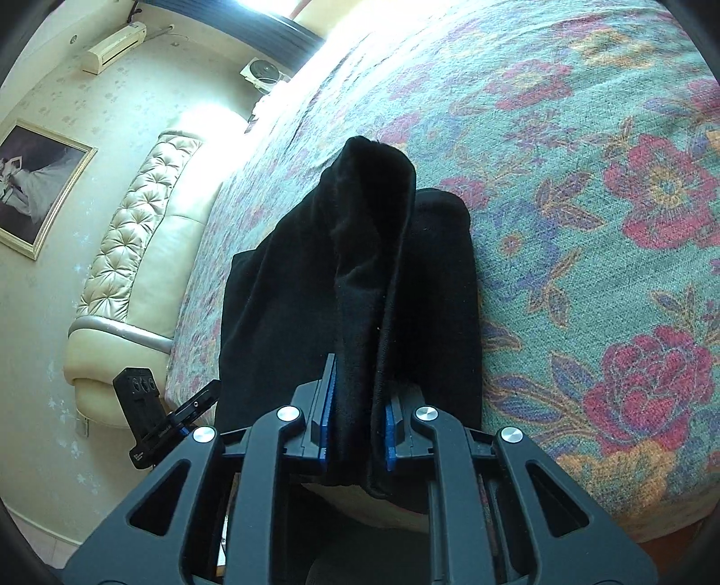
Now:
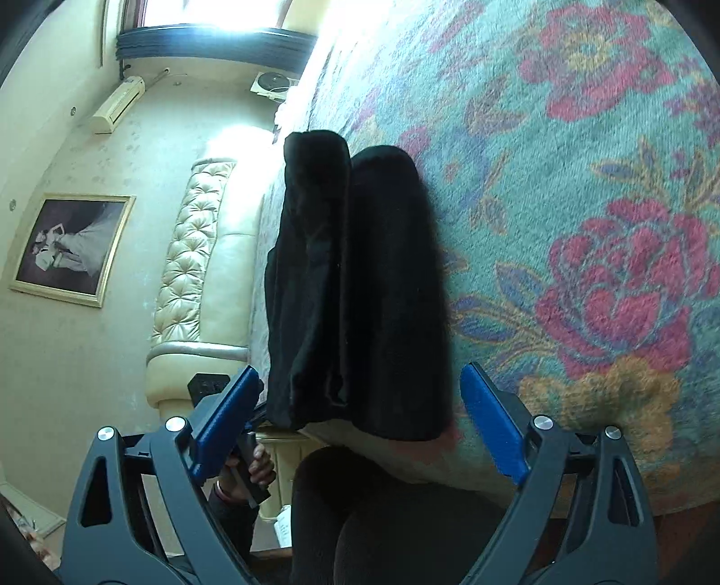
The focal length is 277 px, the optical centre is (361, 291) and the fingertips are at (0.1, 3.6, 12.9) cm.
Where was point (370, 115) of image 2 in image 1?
[399, 142]
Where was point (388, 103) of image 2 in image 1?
[429, 138]
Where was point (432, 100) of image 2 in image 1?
[495, 158]
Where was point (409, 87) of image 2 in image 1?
[465, 132]
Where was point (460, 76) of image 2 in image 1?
[536, 150]
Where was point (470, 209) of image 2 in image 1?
[531, 292]
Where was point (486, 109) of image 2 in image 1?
[563, 198]
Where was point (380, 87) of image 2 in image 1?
[418, 117]
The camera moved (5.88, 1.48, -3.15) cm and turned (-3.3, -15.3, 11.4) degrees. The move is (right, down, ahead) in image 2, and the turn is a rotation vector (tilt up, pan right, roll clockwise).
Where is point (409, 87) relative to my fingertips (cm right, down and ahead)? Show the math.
Same point in image 1: (465, 132)
Lens distortion: noticeable, but triangulation still works here
With the camera's turn undone = (465, 132) rotated by (3.3, 15.3, -11.4) degrees = (523, 57)
Disparity in x = 523 - 409 = 114 px
Pixels from centre = 523 - 361 = 162 px
Depth = (focal length · move right - pixels from centre · move ahead) / disparity = (277 · 5.88 - 162 · (-3.15)) / 114 = (1628.76 - (-510.3)) / 114 = 2139.06 / 114 = 18.8 cm
Right of the camera ≈ 4.1 cm
Down from the camera ≈ -17.6 cm
Offset = (right, down, depth) - fingertips = (4.1, -17.6, 18.8) - (0.1, 3.6, 12.9) = (4.0, -21.2, 5.9) cm
Would closing now pinch that exact spot? no
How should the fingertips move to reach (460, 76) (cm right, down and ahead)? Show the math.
Same point in image 1: (536, 150)
Lens distortion: too large to triangulate
Depth by eye ≈ 12.6 cm
Right of the camera ≈ 6.2 cm
Down from the camera ≈ -13.4 cm
Offset = (right, down, depth) - fingertips = (6.2, -13.4, 12.6) - (0.1, 3.6, 12.9) = (6.1, -17.0, -0.3) cm
Would closing now pinch that exact spot? no
